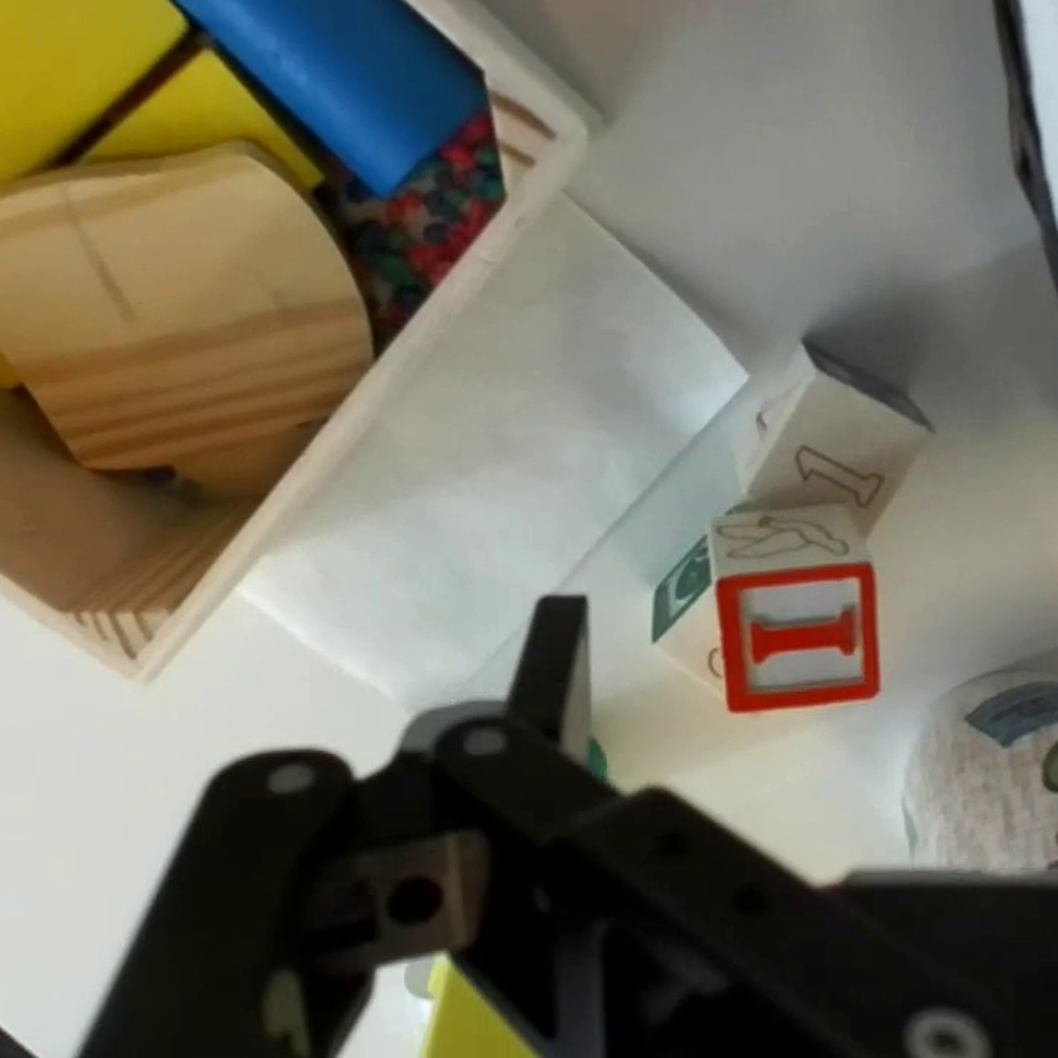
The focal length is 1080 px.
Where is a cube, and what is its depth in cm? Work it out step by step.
Pixel: (789, 563)
Opposite edges: (784, 508), (806, 704)
Apparent size = sqrt((806 - 784)^2 + (704 - 508)^2) = 197 px
Physical size: about 3.9 cm
Distance = focal length * physical size / apparent size = 1080 * 3.9 / 197 = 21.4 cm
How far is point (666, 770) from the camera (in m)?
0.283
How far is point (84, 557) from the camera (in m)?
0.211
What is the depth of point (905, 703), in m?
0.276
